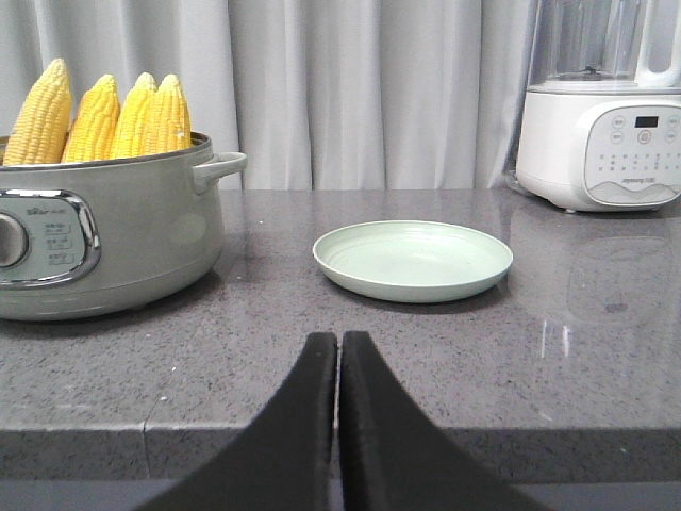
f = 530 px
Operator: How much does the wrist need to advance for the fingertips to be even with the green plate located at <412, 261>?
Robot: 41.1 cm.
Operator: Left/right offset of the green plate located at <412, 261> with respect to the end effector?
Robot: Just about 8.0 cm to the right.
Operator: Does the pot located at <102, 236> sit on the left-hand side of the gripper in this picture? Yes or no?
Robot: Yes
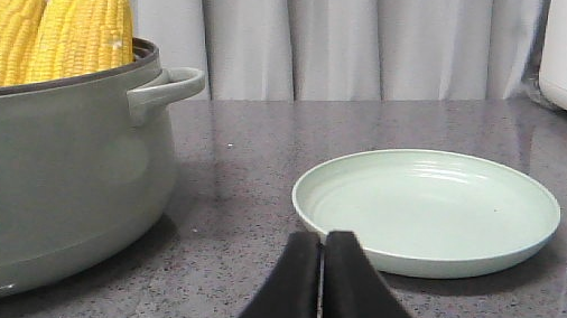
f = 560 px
Operator: How much does the wrist need to advance for the fingertips to be even with the pot located at <71, 156>?
Robot: 19.8 cm.
Operator: Left/right offset of the pot located at <71, 156> with respect to the end effector?
Robot: Just about 14.4 cm to the left.
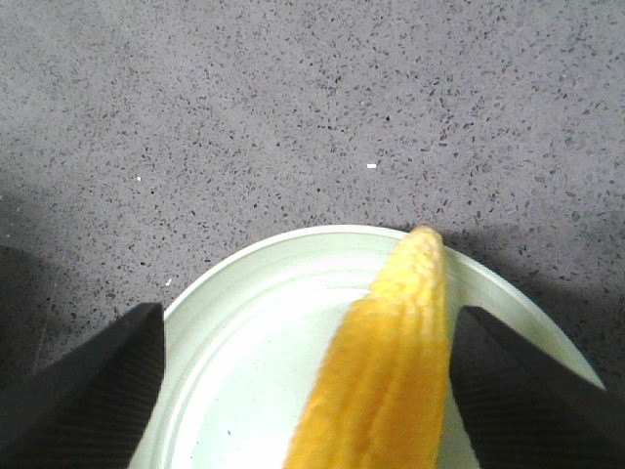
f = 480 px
Operator: How much does the wrist need to advance for the fingertips to be even with the green plate located at <250, 329>?
Robot: 8.6 cm.
Operator: Left/right offset of the green plate located at <250, 329> with respect to the end effector?
Robot: Just about 2.7 cm to the left.
